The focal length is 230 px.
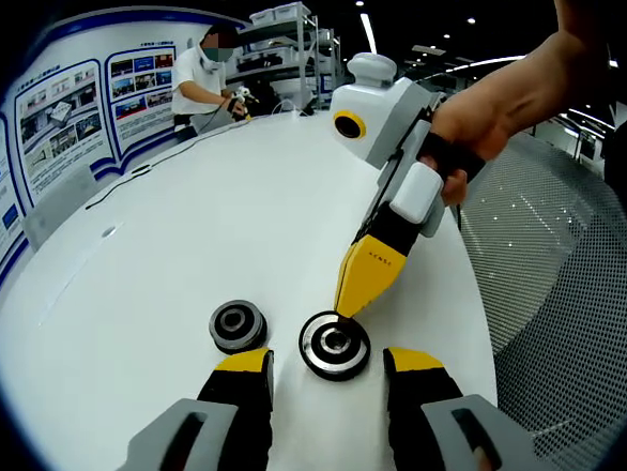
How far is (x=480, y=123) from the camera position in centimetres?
12.2

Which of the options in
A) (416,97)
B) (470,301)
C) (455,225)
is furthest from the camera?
(455,225)

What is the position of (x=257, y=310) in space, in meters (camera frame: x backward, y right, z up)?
(-0.156, -0.042, -0.055)

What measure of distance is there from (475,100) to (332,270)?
0.20m

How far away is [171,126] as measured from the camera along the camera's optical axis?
1.99 m

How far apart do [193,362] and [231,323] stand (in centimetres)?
5.0

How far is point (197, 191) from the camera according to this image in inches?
15.95

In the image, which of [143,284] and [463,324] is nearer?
[463,324]

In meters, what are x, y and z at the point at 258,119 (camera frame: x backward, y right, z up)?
(-1.339, -0.372, 0.772)

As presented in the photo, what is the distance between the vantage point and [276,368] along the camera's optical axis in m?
0.14

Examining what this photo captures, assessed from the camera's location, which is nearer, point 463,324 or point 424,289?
point 463,324

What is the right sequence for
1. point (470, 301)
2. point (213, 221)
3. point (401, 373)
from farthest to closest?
1. point (213, 221)
2. point (470, 301)
3. point (401, 373)

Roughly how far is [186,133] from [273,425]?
1655 millimetres

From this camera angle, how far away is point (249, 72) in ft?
6.15

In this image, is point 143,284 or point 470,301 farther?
point 143,284

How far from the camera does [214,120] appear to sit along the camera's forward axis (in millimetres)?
1318

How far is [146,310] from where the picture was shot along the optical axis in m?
0.18

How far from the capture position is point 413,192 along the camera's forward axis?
111mm

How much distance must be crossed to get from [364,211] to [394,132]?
15.5 cm

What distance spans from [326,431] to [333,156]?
19.36 inches

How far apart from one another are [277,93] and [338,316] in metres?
2.75

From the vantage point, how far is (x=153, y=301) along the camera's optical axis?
0.19m

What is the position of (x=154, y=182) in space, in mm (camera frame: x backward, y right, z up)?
(-517, -452, 154)
